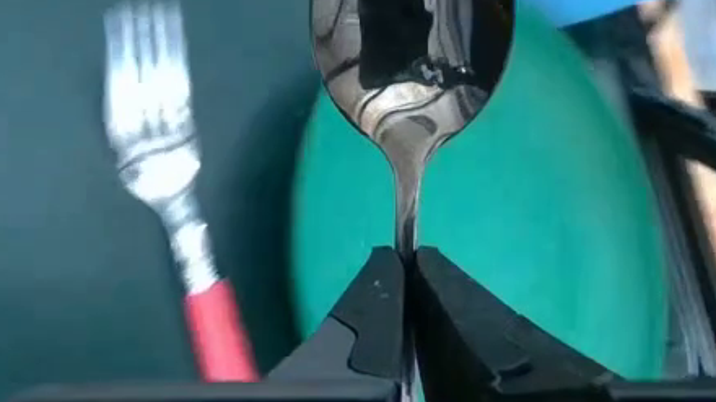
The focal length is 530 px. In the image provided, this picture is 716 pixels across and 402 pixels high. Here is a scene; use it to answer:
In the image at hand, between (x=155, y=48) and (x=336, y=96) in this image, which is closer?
(x=336, y=96)

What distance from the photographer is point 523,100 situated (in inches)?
11.73

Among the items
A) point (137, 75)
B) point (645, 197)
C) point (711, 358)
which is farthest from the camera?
point (711, 358)

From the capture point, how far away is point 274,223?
0.216 m

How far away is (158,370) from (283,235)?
68mm

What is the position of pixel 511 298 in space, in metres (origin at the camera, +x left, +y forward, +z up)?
(-0.082, 0.283, -0.052)

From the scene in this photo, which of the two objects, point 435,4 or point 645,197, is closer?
point 435,4

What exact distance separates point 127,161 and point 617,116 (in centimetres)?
26.8

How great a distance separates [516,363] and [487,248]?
22.2 cm

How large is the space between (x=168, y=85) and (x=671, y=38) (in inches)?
16.41

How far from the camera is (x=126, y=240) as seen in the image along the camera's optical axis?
182 millimetres

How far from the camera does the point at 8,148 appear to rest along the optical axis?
0.544ft

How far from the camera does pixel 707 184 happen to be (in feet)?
1.372

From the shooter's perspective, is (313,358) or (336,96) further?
(336,96)

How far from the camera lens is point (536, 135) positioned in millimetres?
304

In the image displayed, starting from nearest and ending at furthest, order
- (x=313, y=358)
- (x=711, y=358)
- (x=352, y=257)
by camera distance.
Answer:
1. (x=313, y=358)
2. (x=352, y=257)
3. (x=711, y=358)

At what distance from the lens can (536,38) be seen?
290 millimetres

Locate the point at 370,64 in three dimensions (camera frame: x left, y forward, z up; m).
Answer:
(-0.002, 0.101, 0.026)

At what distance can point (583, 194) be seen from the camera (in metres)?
0.312

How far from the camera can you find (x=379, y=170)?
24.3 centimetres

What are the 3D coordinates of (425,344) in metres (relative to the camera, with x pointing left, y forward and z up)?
(-0.011, 0.085, -0.023)

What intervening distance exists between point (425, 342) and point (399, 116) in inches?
1.69

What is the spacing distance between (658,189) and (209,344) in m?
0.329
